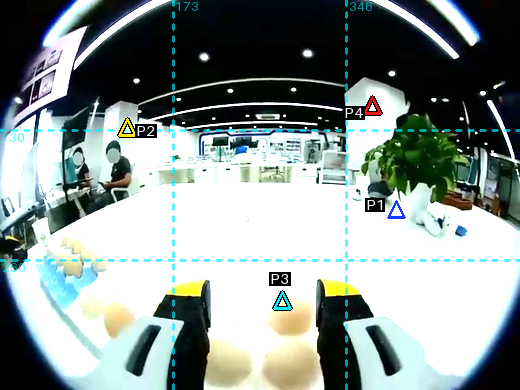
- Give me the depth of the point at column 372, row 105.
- ~7.7 feet
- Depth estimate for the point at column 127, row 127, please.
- ~10.1 feet
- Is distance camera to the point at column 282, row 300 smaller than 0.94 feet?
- yes
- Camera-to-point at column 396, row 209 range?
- ~1.6 feet
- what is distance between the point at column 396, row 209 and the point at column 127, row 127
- ~16.8 feet
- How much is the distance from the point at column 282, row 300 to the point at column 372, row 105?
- ~11.6 feet
